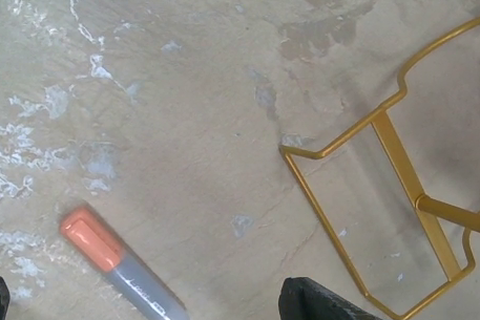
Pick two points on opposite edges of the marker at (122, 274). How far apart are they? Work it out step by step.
Physical span ~ 2.6 cm
Edge pixels: (112, 284), (139, 258)
Span in the image = sqrt((139 - 112)**2 + (284 - 258)**2) = 37 px
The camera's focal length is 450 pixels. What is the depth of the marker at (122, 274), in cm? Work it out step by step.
Distance from the camera = focal length * physical span / span in the image = 450 * 2.6 / 37 = 31.6 cm
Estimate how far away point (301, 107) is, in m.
0.32
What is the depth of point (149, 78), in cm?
29.4
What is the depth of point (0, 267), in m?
0.31
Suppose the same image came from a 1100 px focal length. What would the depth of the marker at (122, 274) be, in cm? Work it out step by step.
Distance from the camera = focal length * physical span / span in the image = 1100 * 2.6 / 37 = 77.3 cm
